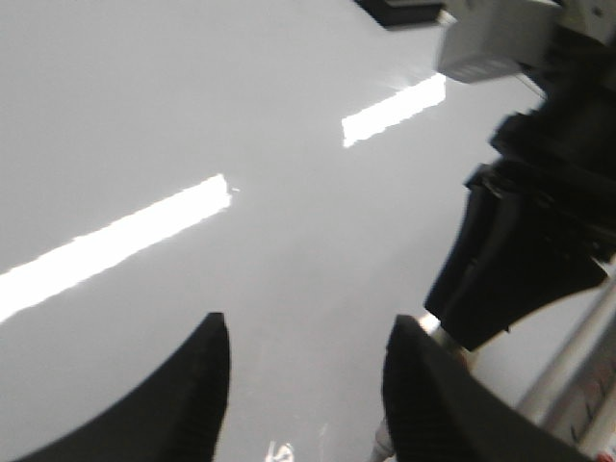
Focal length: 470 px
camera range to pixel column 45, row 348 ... 10 in
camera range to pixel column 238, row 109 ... 17 in
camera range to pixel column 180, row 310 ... 11 in
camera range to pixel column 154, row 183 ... 13 in
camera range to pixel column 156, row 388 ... 3 in
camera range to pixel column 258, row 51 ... 19 in
